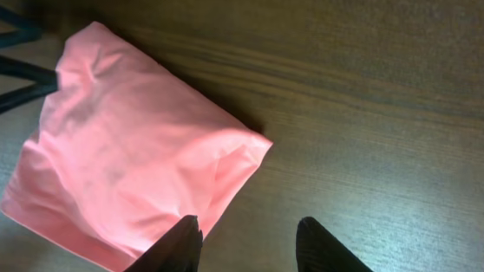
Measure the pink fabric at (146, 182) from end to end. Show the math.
Physical span: about 17.9 cm
Edge pixels: (42, 111), (211, 227)
Span in pixels = sqrt((211 - 42)^2 + (227 - 111)^2) = 205 px
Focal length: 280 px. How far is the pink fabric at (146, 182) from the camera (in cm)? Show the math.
Distance from the camera = focal length * physical span / span in pixels = 280 * 17.9 / 205 = 24.4 cm
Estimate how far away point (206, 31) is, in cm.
25.5
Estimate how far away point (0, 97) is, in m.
0.19
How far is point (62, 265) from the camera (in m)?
0.32
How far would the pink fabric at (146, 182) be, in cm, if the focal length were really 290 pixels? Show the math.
Distance from the camera = focal length * physical span / span in pixels = 290 * 17.9 / 205 = 25.3 cm
